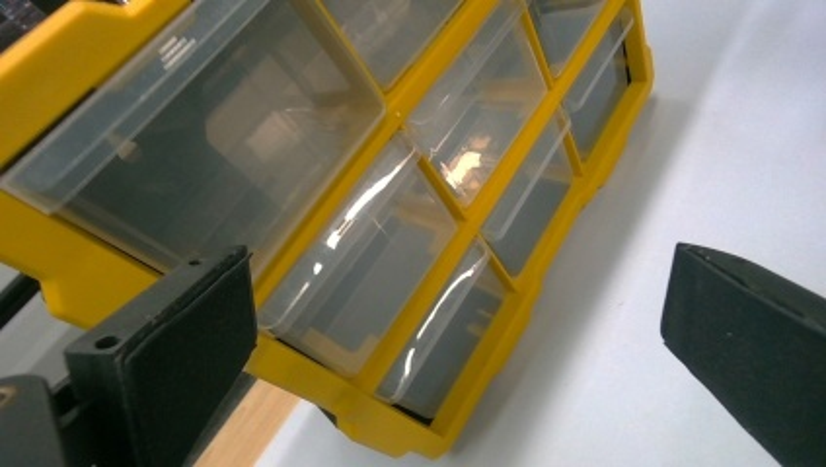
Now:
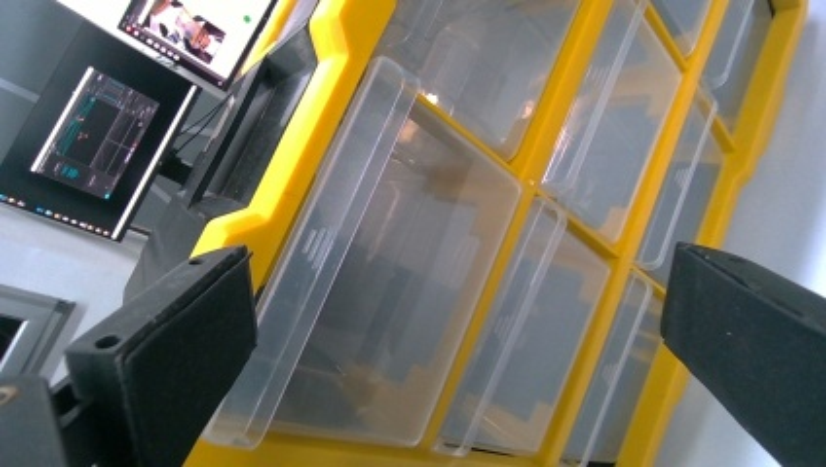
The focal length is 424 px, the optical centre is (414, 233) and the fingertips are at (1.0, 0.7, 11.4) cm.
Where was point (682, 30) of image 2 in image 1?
[554, 60]
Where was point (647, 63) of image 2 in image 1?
[526, 78]
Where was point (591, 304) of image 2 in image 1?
[433, 257]
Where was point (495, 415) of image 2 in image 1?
[322, 341]
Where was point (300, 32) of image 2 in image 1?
out of view
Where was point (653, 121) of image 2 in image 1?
[520, 121]
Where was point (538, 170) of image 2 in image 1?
[407, 107]
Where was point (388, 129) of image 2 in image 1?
out of view
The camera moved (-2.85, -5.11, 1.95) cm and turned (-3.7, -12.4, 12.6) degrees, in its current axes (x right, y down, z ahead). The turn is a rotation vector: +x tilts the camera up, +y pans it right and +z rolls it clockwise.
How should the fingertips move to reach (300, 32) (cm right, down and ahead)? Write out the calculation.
Match in image 1: out of view, so can't triangulate
Estimated depth ≈ 13.6 cm
Right of the camera = (x - centre x) * depth / focal length = (300 - 414) * 13.6 / 424 = -3.7 cm
Down from the camera = (y - centre y) * depth / focal length = (32 - 233) * 13.6 / 424 = -6.4 cm
Offset = (right, down, depth) - fingertips = (-3.7, -6.4, 13.6) - (1.0, 0.7, 11.4) = (-4.7, -7.1, 2.2) cm
Is that point where the fingertips would close? no
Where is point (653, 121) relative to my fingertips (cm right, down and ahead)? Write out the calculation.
Match in image 1: (520, 121)
Lens distortion: small
Without the rotation = (520, 121) rotated by (3.7, 12.4, -12.6) degrees = (594, 48)
Parallax in y = 48 - 121 = -73 px
Pixels from centre = 48 - 233 = -185 px
Depth = (focal length * move down - pixels from centre * move ahead) / parallax = (424 * (-5.11) - (-185) * 1.95) / (-73) = (-2166.64 - (-360.75)) / (-73) = -1805.89 / (-73) = 24.7 cm
Right of the camera = (x - centre x) * depth / focal length = (653 - 414) * 24.7 / 424 = 13.9 cm
Down from the camera = (y - centre y) * depth / focal length = (121 - 233) * 24.7 / 424 = -6.5 cm
Offset = (right, down, depth) - fingertips = (13.9, -6.5, 24.7) - (1.0, 0.7, 11.4) = (12.9, -7.2, 13.3) cm
Is that point where the fingertips would close? no
